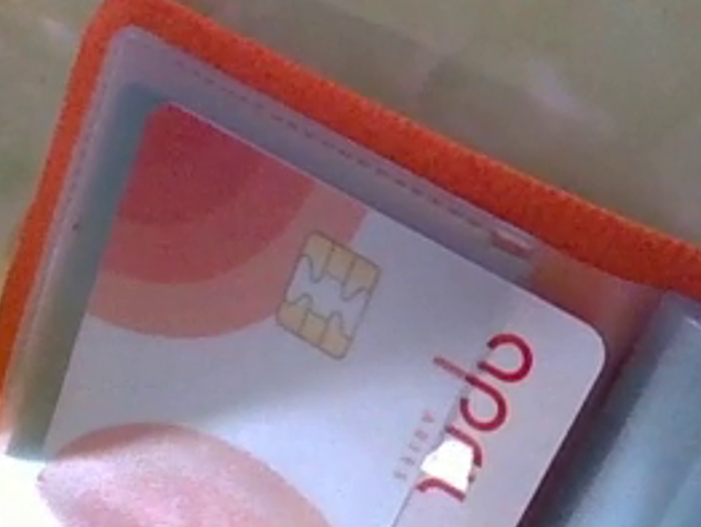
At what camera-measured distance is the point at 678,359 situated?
0.102m

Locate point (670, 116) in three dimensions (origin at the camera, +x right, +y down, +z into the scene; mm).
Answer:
(31, -14, 102)

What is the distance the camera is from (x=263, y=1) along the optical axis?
120 millimetres

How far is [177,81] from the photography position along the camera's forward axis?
12.1cm

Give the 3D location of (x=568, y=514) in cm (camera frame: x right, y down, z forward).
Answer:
(2.3, 2.7, 11.0)

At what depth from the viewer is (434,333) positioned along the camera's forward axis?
0.113 metres

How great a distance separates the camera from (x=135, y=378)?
0.132 m

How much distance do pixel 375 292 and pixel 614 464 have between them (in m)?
0.031

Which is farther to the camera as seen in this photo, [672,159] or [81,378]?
[81,378]

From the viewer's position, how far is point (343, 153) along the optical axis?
114 millimetres

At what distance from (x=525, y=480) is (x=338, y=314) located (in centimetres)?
2.7

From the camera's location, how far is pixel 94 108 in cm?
12.6

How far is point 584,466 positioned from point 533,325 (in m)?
0.016

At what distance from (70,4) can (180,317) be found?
42 millimetres

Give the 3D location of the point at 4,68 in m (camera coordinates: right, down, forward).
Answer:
(-0.046, -0.026, 0.139)

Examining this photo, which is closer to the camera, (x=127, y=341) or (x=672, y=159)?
(x=672, y=159)

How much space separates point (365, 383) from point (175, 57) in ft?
0.143

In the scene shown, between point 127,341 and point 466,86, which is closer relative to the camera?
point 466,86

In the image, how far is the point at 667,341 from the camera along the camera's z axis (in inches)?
4.04

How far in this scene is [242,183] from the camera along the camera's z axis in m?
0.119

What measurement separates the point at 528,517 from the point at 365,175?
4.1cm
